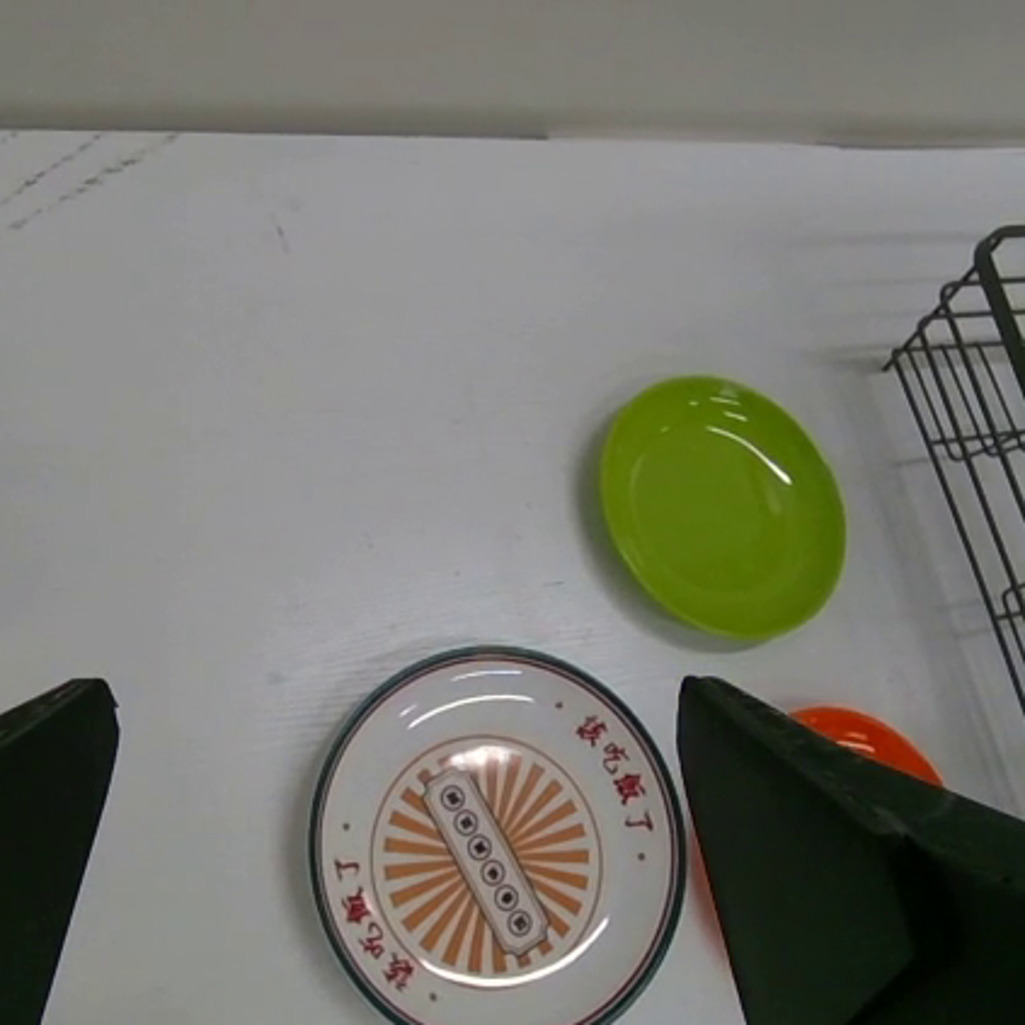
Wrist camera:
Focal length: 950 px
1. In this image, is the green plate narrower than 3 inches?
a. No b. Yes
a
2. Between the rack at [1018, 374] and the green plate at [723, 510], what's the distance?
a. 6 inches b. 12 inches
a
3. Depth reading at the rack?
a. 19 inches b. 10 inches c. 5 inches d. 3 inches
a
